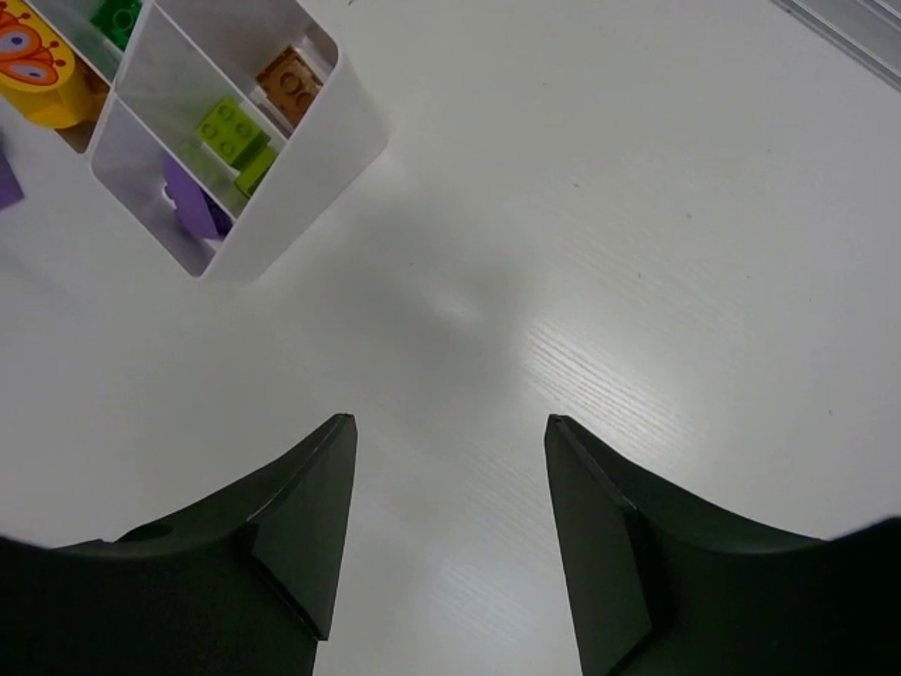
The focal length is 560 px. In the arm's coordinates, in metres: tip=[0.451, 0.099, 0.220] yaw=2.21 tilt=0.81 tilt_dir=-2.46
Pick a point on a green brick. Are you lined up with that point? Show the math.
Green brick: pixel (227, 130)
Going straight down, the gripper lands at: (470, 361)
Offset right in the image ≈ -0.156 m
Offset up in the image ≈ 0.152 m
Image right, in the arm's axes = (cos(yaw), sin(yaw)) = (cos(2.21), sin(2.21)) = (-0.597, 0.803)
Image up, in the arm's axes = (-sin(yaw), cos(yaw)) = (-0.803, -0.597)
Move = offset right × image right + offset up × image up = -0.156 × (-0.597, 0.803) + 0.152 × (-0.803, -0.597) = (-0.029, -0.216) m
Target = tip + move = (0.451, 0.099) + (-0.029, -0.216) = (0.422, -0.117) m
Length of the move = √((-0.029)² + (-0.216)²) = 0.218 m
Lined up (within 0.02 m)? 0.218 ≥ 0.02, so no
